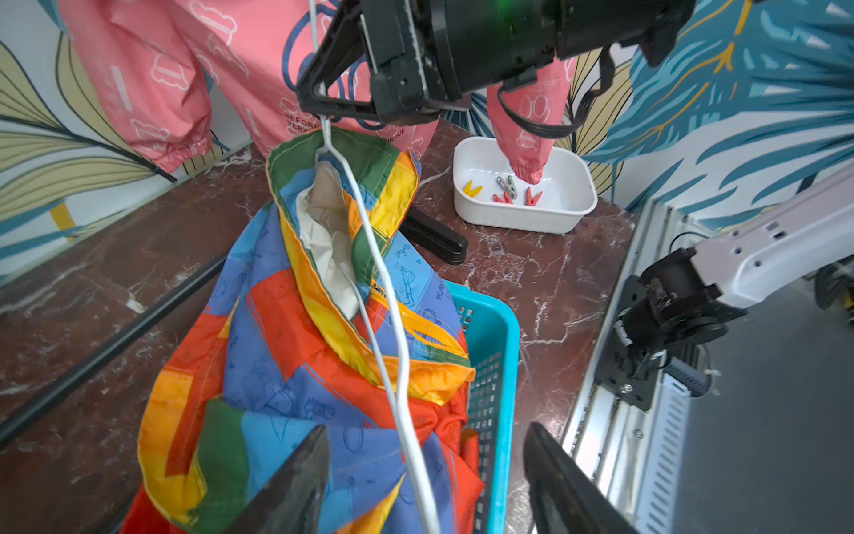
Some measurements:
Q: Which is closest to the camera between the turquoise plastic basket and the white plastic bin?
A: The turquoise plastic basket
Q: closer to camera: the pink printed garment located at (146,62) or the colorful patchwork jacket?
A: The colorful patchwork jacket
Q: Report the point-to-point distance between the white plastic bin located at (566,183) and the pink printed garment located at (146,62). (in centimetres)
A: 62.4 centimeters
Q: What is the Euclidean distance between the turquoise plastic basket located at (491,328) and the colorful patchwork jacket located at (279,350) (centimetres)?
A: 22.2 centimeters
